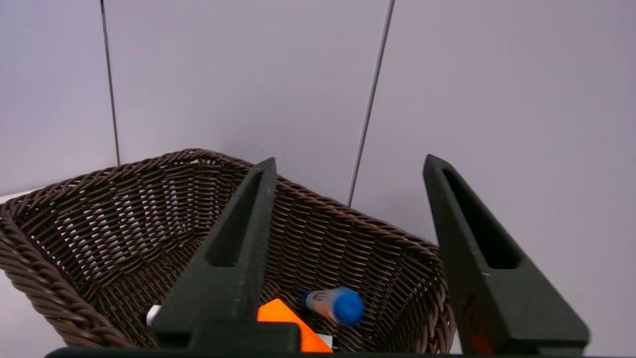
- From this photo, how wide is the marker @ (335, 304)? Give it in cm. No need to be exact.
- 3 cm
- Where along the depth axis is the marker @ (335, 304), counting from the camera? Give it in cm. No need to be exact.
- 26 cm
